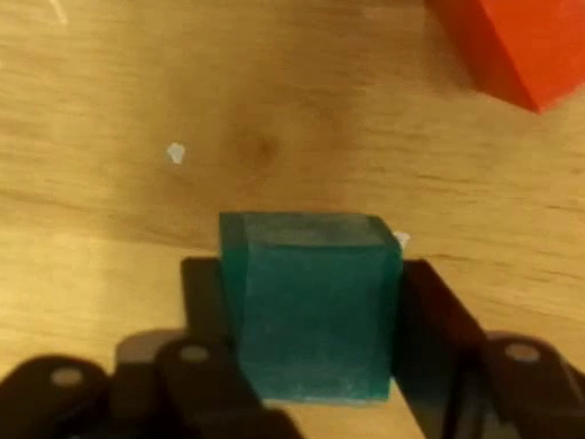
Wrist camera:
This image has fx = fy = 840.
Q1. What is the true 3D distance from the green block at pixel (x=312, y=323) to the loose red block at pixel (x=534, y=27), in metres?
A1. ~0.099 metres.

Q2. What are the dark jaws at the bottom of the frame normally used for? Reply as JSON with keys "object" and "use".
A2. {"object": "gripper jaws", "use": "grasping and holding objects"}

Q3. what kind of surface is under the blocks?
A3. It's a light wood-grain surface.

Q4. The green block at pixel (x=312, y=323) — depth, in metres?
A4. ~0.160 metres.

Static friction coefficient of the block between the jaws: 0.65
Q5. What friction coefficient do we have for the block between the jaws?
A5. Its static friction coefficient is 0.65.

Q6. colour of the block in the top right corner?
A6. It's a bright orange-red.

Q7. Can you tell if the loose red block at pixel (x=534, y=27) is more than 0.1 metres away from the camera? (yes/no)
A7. Yes.

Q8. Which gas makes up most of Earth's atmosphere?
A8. Nitrogen makes up most of it, at about 78% by volume.

